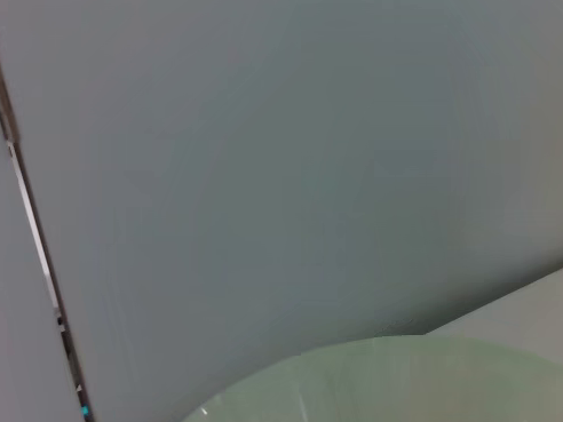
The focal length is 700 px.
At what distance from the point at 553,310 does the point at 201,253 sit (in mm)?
208

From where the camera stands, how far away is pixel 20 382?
26.8 centimetres

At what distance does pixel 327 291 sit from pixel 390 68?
0.11 m

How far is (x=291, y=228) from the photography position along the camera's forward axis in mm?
317

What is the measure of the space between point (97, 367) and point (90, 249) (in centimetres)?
5.3

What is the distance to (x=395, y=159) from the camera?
0.34 m

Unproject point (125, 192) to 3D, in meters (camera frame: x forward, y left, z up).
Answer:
(0.268, 0.060, 0.007)

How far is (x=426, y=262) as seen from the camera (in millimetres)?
374

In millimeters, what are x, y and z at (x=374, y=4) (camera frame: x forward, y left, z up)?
(299, -40, 90)

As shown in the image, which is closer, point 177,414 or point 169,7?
point 169,7

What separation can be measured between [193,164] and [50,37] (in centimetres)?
7.5

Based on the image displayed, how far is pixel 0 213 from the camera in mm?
242

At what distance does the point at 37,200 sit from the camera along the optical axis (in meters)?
0.25

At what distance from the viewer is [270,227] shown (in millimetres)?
311

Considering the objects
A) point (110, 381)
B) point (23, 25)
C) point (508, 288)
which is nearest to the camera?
point (23, 25)

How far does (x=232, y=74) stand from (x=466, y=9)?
12.4 cm

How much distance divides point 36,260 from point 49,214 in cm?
1.7

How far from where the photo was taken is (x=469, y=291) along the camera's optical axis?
0.40 metres

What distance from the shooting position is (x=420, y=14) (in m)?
0.31

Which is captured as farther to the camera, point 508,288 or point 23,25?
point 508,288

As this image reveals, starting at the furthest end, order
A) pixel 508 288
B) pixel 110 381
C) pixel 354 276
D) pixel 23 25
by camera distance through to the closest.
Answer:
pixel 508 288, pixel 354 276, pixel 110 381, pixel 23 25

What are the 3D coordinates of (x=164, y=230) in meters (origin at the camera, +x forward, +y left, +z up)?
(0.283, 0.047, -0.008)

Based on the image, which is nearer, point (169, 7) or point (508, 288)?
point (169, 7)
